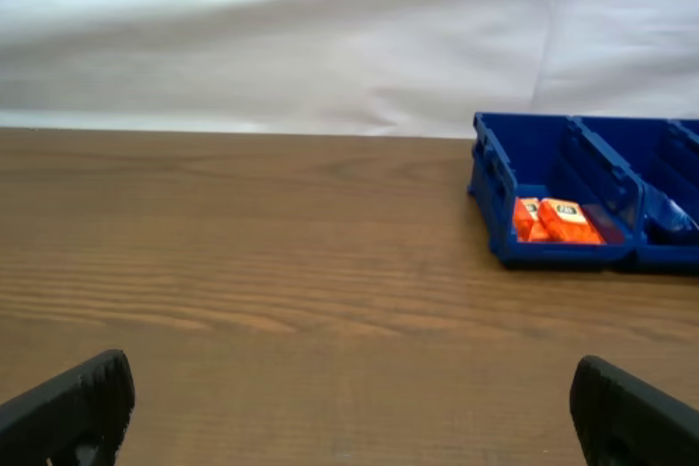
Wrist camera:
- How far is the orange box at x=563, y=218 from my fingertips?
A) 34.2 centimetres
B) 69.2 centimetres
- A)
- Give me the depth of the blue three-compartment tray at x=591, y=162.
A) 40.4 centimetres
B) 77.9 centimetres
- A)
- How far left/right must the TCP travel to sit in line with the blue three-compartment tray at x=591, y=162?
A) left by 20.1 centimetres
B) right by 20.1 centimetres
- B)
